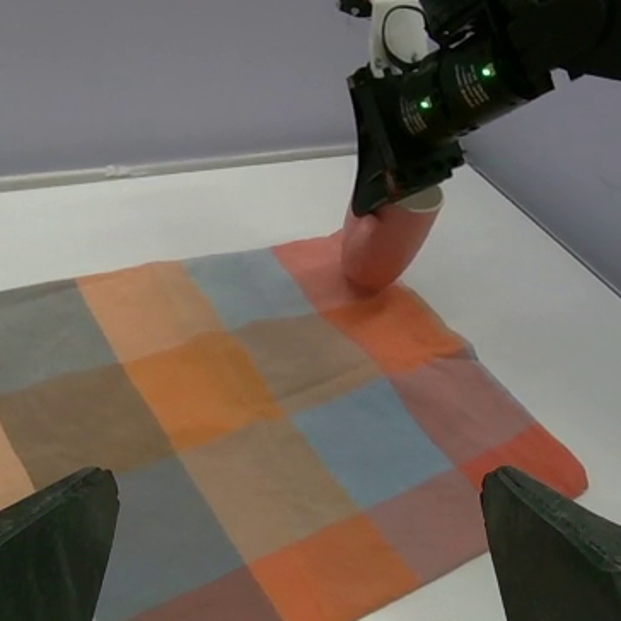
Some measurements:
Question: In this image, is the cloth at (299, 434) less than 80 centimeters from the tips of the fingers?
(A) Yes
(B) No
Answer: A

